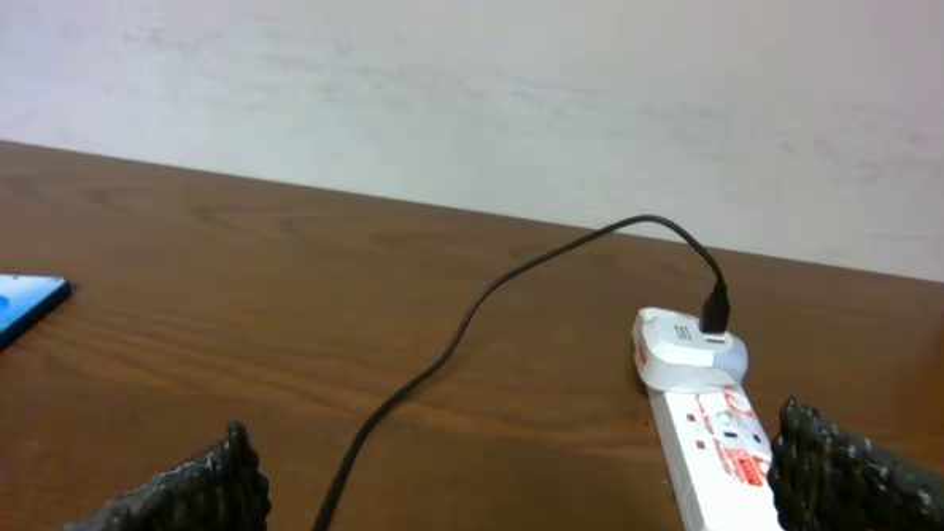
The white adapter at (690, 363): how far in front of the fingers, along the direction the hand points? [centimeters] 20.4
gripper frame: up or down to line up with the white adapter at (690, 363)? down
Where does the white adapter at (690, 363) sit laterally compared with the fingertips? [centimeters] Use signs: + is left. -11.6
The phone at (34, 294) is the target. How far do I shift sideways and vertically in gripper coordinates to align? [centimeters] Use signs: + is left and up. 34.0, -8.9
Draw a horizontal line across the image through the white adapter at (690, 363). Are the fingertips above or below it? below
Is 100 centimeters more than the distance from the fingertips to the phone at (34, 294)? yes
